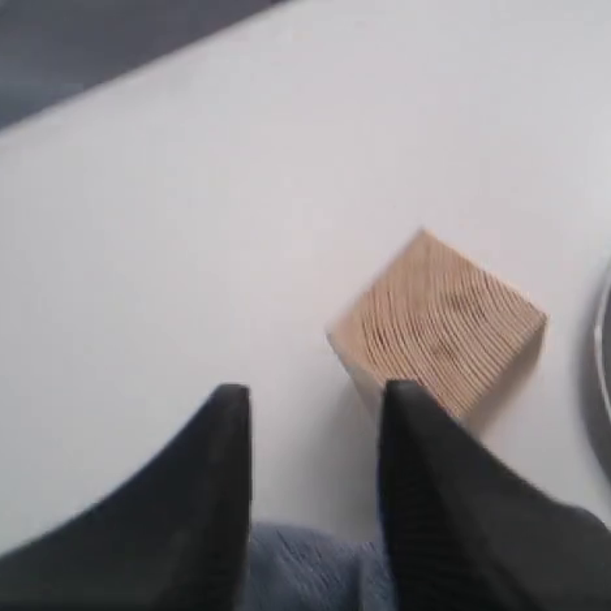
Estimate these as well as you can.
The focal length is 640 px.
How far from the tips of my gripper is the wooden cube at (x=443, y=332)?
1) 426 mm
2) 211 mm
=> 2
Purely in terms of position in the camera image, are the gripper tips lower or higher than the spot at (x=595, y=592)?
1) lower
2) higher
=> 2
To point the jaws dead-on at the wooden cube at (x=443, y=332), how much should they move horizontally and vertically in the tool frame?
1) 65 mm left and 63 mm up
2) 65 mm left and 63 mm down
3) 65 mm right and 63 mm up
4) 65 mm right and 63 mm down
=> 4
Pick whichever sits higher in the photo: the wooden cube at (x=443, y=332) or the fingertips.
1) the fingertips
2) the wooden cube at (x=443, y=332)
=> 2
